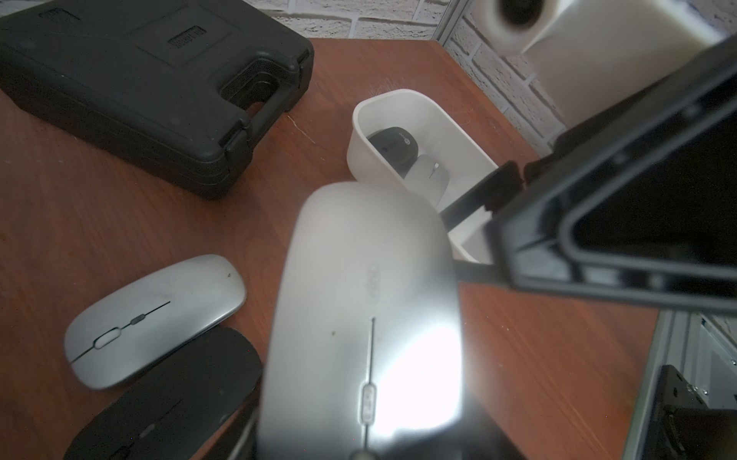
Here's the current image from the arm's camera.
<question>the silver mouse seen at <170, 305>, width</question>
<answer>55 mm</answer>
